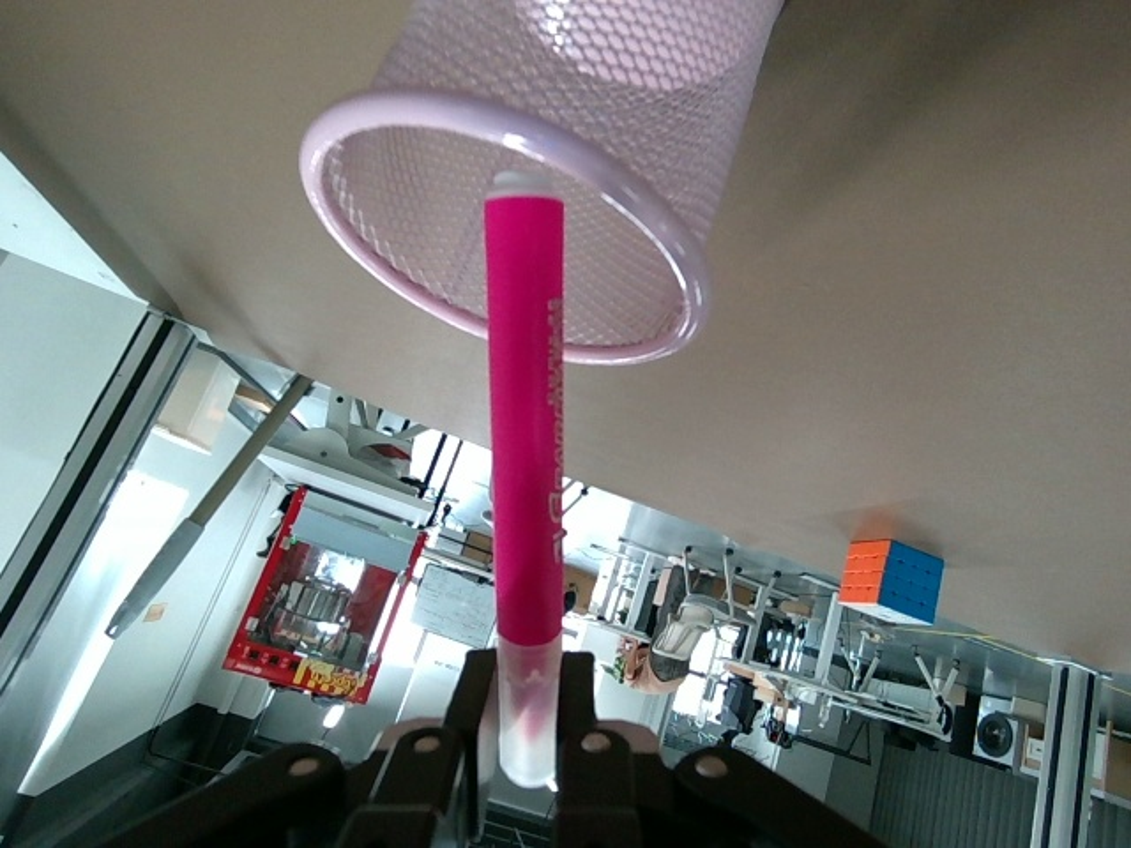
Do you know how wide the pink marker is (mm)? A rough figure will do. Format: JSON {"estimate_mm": 12}
